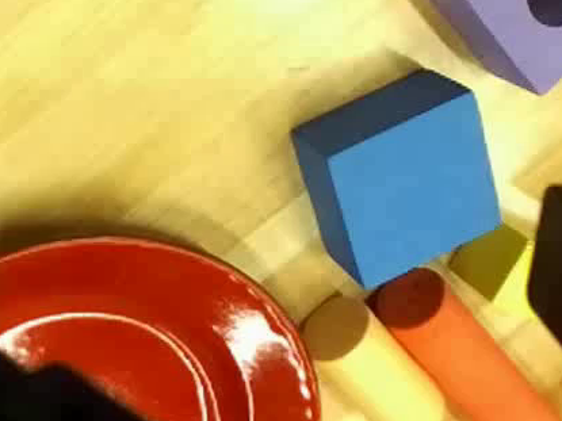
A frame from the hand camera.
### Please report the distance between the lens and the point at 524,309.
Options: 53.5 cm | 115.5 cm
53.5 cm

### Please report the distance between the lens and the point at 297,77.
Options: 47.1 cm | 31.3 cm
47.1 cm

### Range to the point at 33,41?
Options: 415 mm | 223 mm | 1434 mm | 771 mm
415 mm

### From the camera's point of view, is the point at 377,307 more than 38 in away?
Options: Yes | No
No

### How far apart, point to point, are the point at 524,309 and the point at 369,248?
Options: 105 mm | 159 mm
105 mm

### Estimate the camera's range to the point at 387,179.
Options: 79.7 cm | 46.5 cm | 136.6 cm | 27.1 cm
46.5 cm

